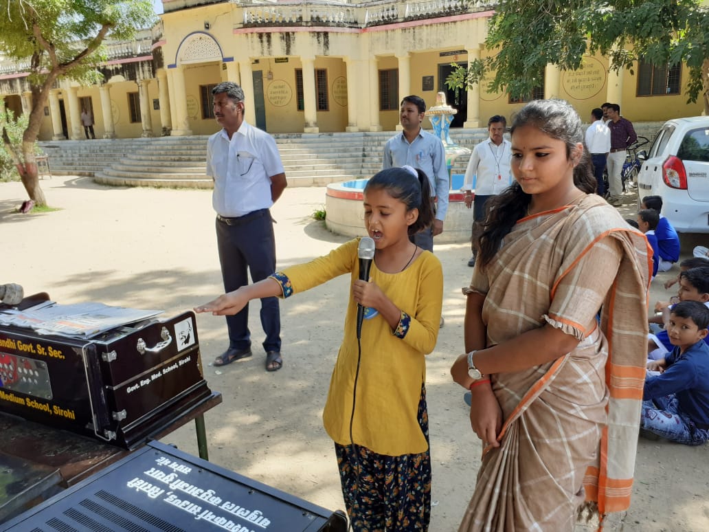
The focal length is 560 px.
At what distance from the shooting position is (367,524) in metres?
2.07

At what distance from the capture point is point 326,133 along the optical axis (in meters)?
21.1

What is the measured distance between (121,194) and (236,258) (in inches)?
498

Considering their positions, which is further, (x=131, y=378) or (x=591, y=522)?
(x=591, y=522)

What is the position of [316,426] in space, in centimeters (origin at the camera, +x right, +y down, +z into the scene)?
(-23, 96, 332)

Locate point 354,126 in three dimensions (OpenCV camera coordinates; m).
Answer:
(-0.01, -5.11, 20.30)

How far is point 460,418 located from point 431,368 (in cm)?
70

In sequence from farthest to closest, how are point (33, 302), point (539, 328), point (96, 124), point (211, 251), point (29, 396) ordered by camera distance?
point (96, 124) > point (211, 251) > point (33, 302) > point (29, 396) > point (539, 328)

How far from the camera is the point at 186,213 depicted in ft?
37.6

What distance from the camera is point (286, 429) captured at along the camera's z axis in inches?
130

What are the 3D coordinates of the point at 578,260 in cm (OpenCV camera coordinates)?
(59, -2, 146)

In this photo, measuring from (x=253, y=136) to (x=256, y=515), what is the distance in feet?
10.6

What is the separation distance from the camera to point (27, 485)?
1.45 meters

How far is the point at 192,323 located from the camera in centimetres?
196

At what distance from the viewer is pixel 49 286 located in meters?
6.36

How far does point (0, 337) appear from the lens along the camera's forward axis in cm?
180

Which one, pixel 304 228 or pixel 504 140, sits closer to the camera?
pixel 504 140

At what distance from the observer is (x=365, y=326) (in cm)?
198

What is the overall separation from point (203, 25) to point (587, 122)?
13.8m

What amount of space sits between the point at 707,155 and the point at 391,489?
20.7ft

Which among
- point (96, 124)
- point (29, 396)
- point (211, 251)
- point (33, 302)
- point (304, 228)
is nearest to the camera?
point (29, 396)

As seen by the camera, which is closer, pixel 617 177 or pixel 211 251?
pixel 211 251

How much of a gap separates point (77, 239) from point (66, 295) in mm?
3404
